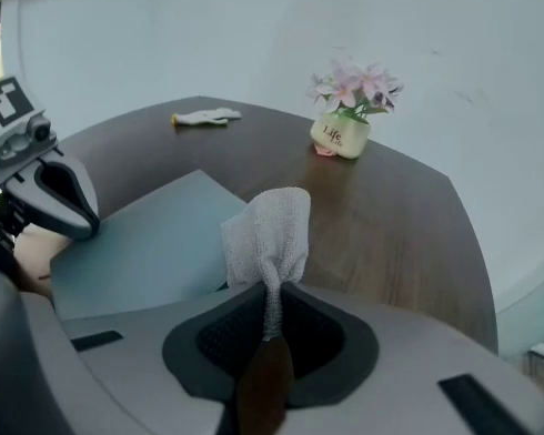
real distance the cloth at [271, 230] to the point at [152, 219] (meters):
0.13
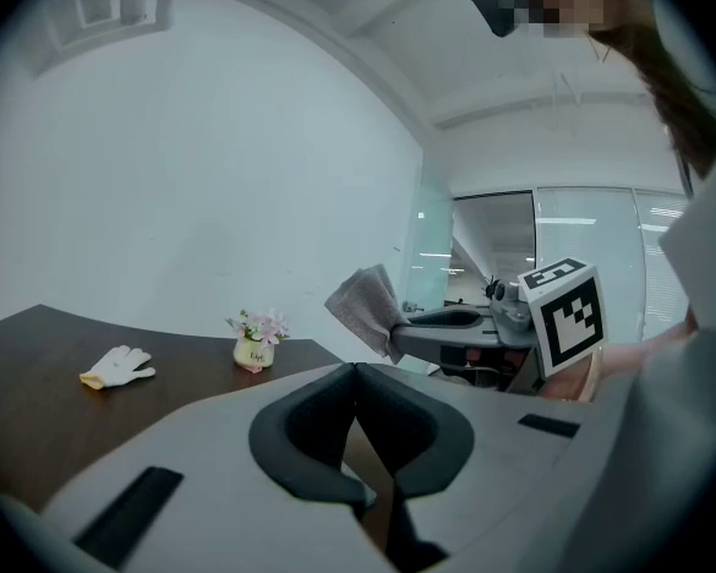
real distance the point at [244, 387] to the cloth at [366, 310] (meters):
0.45
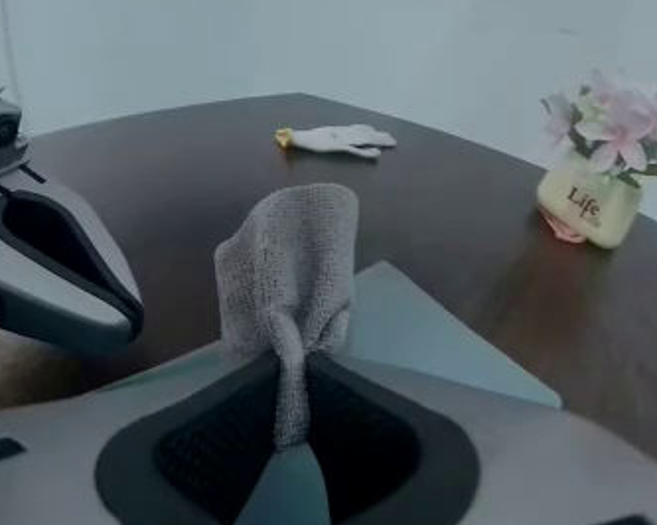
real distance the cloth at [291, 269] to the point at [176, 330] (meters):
0.11
